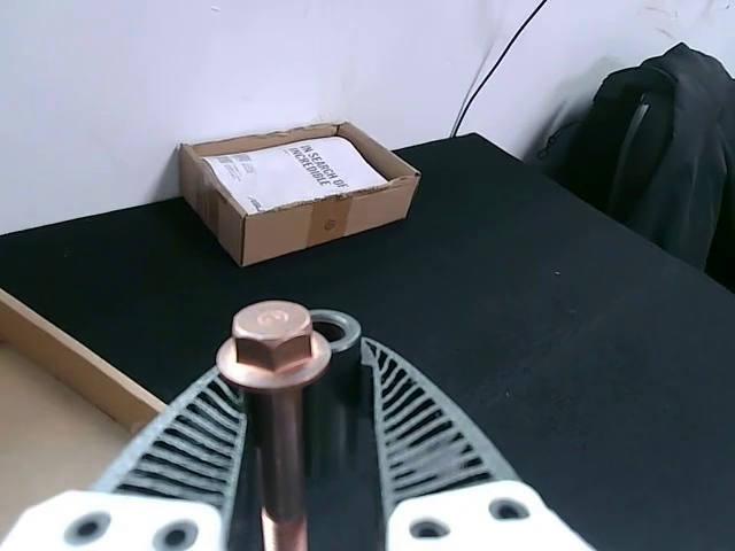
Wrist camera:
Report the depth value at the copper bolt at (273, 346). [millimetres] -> approx. 102 millimetres
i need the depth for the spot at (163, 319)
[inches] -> approx. 13.6 inches
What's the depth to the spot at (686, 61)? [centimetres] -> approx. 81.3 centimetres
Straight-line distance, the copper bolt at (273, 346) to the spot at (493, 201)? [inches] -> approx. 21.7 inches
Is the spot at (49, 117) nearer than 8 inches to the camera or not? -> no
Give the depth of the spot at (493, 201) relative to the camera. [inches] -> approx. 24.3 inches
